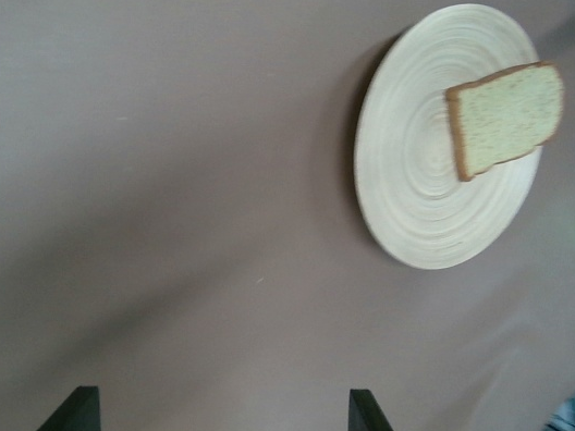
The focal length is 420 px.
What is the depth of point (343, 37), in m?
0.432
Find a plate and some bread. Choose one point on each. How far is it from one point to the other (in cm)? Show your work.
Plate: at (431, 219), depth ≈ 52.2 cm
Bread: at (506, 112), depth ≈ 50.5 cm
Offset across the image ≈ 15.3 cm
Depth offset = 52.2 - 50.5 = 1.7 cm
Straight-line distance = √(offset across the image² + depth offset²) = √(15.3² + 1.7²) = 15.4 cm
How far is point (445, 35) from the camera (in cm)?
45.6
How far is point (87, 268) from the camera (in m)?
0.376
